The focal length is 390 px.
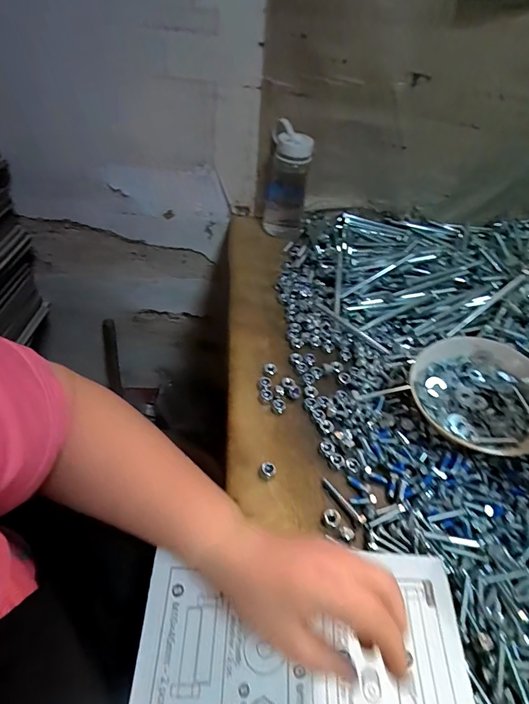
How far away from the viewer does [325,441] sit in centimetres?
43.7

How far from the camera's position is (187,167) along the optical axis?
2.397 ft

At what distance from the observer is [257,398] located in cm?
47.9

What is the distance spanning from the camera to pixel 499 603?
1.087 feet

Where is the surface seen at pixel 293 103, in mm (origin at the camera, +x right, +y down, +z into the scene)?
(49, -423, 665)

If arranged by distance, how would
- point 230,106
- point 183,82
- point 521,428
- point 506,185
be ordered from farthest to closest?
point 506,185 > point 230,106 > point 183,82 > point 521,428

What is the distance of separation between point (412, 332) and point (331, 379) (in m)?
0.151

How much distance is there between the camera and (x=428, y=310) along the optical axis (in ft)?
1.930

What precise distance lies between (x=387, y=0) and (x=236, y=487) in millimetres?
699

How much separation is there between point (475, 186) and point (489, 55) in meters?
0.218

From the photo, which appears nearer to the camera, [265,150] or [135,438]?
[135,438]

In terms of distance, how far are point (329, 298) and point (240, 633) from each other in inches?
17.48

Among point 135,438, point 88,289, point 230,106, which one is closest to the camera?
point 135,438

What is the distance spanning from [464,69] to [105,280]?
0.799 meters

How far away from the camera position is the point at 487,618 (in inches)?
12.75

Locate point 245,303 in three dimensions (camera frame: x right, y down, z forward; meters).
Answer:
(-0.030, -0.076, 0.611)

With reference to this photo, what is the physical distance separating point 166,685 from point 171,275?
0.761 m

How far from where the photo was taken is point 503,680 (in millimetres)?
299

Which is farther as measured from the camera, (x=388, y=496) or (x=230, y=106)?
(x=230, y=106)

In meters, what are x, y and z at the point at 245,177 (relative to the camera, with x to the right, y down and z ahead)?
(-0.038, -0.341, 0.764)

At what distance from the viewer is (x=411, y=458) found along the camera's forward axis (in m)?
0.426

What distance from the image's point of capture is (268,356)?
53.3 centimetres
